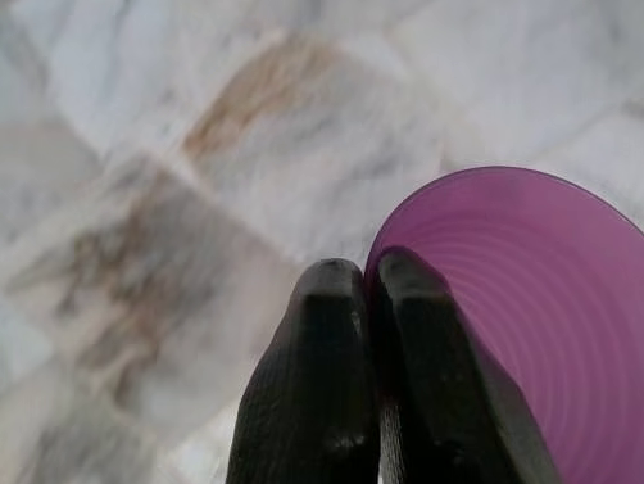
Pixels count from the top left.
Q: please estimate depth for point [168, 158]
Round it.
A: 86 cm or so.
Q: please estimate depth for point [574, 226]
Round it.
A: 12 cm or so.
Q: please estimate depth for point [68, 362]
Round it.
A: 81 cm or so.
Q: please estimate depth for point [498, 130]
Round it.
A: 79 cm or so.
Q: please estimate depth for point [5, 189]
Round it.
A: 90 cm or so.
Q: please estimate depth for point [200, 464]
Round it.
A: 71 cm or so.
Q: what is distance of point [54, 339] to the camera
Round it.
A: Depth: 82 cm.
